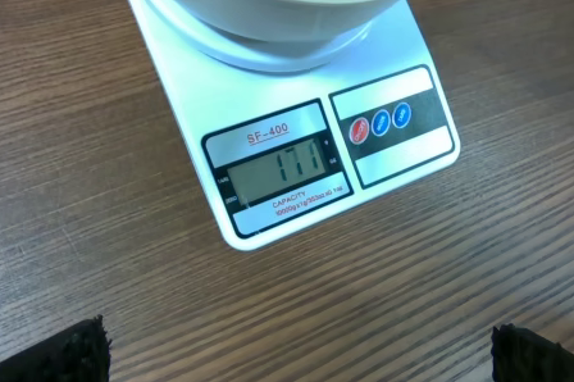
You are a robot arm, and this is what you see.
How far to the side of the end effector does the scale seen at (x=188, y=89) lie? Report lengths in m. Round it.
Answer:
0.06 metres to the left.
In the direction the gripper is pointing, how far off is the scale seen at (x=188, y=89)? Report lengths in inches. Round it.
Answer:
Around 5 inches.
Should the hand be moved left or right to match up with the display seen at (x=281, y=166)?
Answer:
Left.
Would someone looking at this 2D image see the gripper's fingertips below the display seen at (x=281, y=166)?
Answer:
Yes.
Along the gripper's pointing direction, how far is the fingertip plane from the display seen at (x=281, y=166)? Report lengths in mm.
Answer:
Around 131 millimetres.
